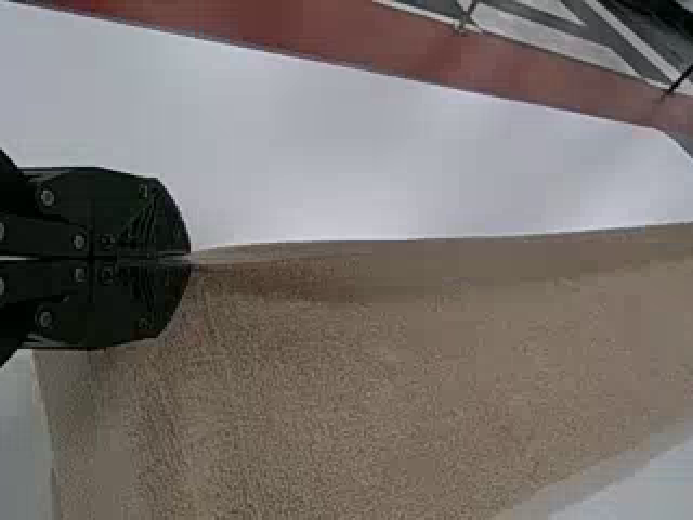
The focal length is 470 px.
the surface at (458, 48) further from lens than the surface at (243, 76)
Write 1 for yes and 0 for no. 1
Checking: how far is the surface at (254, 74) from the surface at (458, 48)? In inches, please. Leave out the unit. 119.4
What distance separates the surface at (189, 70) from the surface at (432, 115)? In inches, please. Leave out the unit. 9.6
